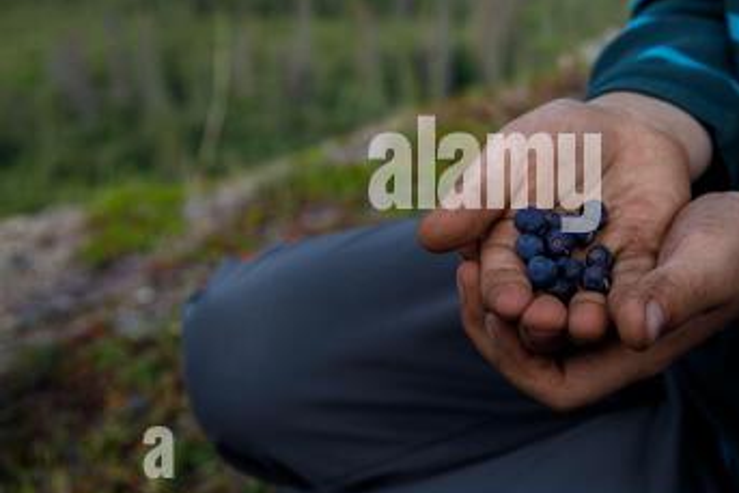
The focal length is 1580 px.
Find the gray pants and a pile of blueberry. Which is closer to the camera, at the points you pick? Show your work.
Gray pants: at (410, 390), depth ~ 98.3 cm
Pile of blueberry: at (561, 252), depth ~ 79.5 cm
Depths: 79.5 < 98.3
Answer: pile of blueberry
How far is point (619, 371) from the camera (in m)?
0.784
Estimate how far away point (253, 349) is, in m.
0.996
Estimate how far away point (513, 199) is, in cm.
82.3
